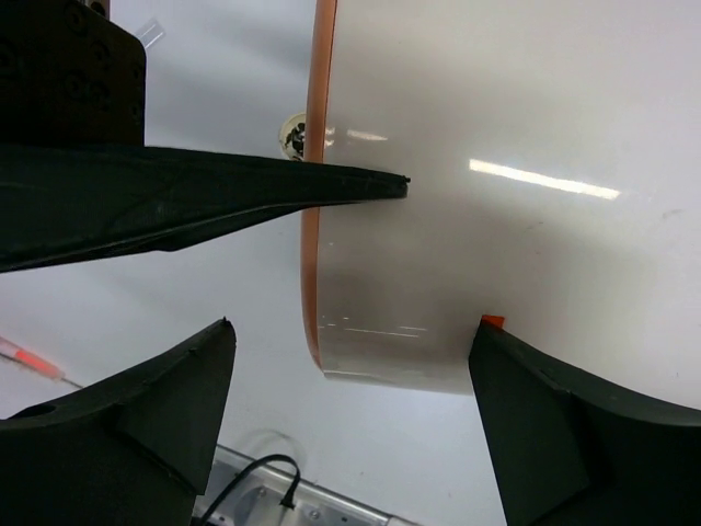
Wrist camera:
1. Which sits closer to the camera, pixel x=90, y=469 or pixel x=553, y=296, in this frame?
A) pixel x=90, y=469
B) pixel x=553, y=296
A) pixel x=90, y=469
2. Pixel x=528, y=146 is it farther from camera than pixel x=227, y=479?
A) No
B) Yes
A) No
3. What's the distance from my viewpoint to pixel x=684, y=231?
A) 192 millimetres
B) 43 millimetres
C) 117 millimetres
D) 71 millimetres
C) 117 millimetres
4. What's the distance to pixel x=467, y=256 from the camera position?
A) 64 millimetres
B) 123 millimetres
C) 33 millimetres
B) 123 millimetres
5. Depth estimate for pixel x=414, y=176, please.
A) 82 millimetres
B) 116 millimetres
B) 116 millimetres
